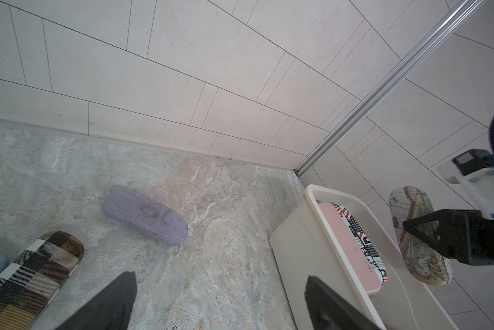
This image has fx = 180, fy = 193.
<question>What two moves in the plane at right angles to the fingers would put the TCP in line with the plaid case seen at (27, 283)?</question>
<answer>left by 23.2 cm, down by 11.8 cm</answer>
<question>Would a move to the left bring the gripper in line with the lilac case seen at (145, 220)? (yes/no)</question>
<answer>yes</answer>
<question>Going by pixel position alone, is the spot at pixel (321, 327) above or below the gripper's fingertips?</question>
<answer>below</answer>
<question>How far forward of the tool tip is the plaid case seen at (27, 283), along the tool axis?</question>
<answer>7.6 cm</answer>
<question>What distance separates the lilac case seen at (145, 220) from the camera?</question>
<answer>33.2 cm</answer>
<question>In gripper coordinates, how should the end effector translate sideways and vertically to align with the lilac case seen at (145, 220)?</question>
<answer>left by 14.0 cm, down by 13.2 cm</answer>
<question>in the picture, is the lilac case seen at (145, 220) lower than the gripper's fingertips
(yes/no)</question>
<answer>no</answer>
